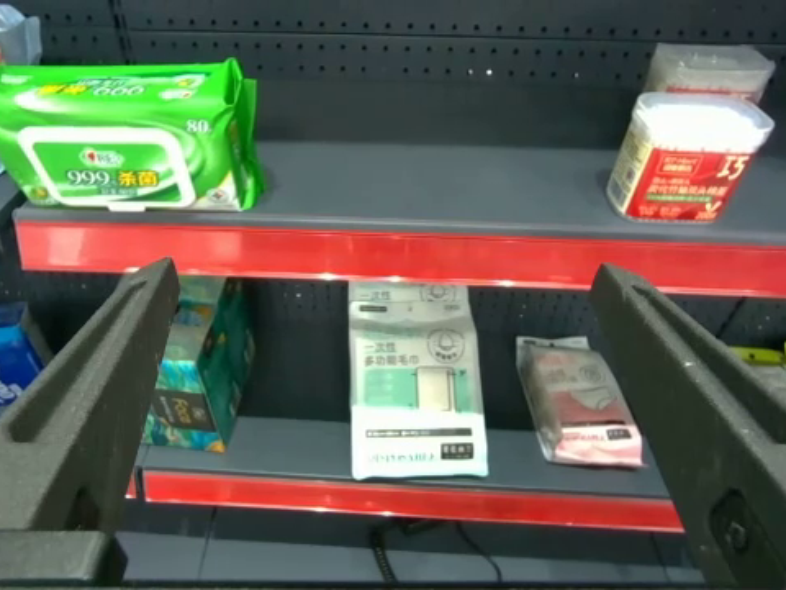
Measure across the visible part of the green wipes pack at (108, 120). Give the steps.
Actual span: about 10.5 cm
Edges: (107, 66), (110, 208)
Span in pixels = sqrt((110 - 107)^2 + (208 - 66)^2) = 142 px
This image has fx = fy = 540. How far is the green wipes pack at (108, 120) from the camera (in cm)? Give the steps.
Depth = focal length * actual span / span in pixels = 540 * 10.5 / 142 = 39.9 cm
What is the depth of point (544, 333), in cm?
86.5
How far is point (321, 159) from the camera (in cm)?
49.7
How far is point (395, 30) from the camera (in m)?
0.601
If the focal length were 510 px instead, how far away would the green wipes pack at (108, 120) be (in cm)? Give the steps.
Depth = focal length * actual span / span in pixels = 510 * 10.5 / 142 = 37.7 cm
